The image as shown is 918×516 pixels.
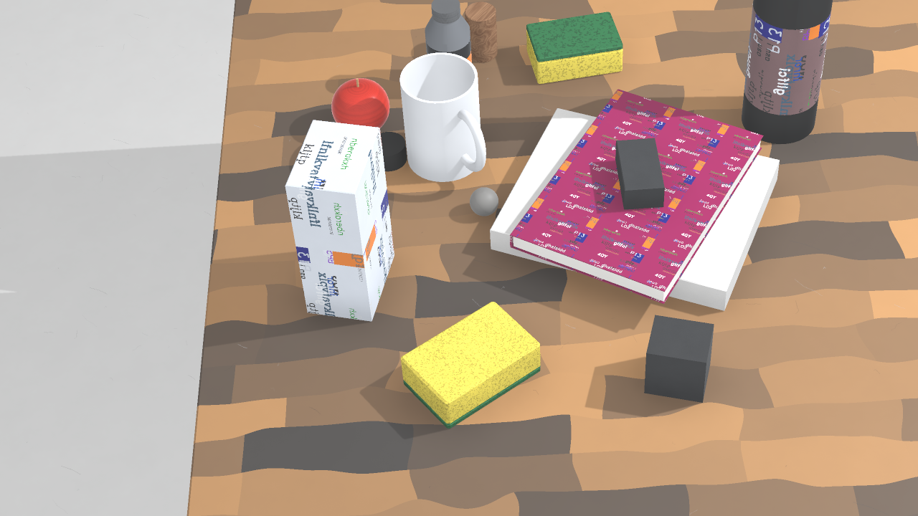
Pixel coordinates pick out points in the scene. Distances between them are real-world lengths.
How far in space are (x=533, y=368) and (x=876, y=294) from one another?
1.102 feet

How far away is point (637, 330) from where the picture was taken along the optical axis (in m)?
1.53

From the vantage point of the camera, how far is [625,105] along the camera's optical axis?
1.67 metres

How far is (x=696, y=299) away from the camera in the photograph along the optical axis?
154.0cm

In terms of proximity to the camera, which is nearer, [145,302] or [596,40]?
[596,40]

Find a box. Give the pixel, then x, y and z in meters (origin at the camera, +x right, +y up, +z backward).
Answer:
(341, 219), at (-0.104, 0.034, -1.454)

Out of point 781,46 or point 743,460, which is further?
point 781,46

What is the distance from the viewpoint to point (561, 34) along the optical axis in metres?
1.77

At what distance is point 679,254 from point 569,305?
11.5 cm

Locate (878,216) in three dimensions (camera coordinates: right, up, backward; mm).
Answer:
(414, 41, -1612)

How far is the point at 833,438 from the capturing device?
4.694ft

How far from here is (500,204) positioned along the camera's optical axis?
165.0 centimetres

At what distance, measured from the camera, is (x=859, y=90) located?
5.712ft

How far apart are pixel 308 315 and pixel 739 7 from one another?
0.64m

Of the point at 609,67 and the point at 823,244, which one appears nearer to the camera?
the point at 823,244

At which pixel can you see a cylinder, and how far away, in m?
[482, 31], 1.770 m

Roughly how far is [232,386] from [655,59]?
2.009 feet

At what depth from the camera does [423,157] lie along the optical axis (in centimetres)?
165.9

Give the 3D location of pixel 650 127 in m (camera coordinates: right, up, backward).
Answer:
(0.193, 0.131, -1.649)
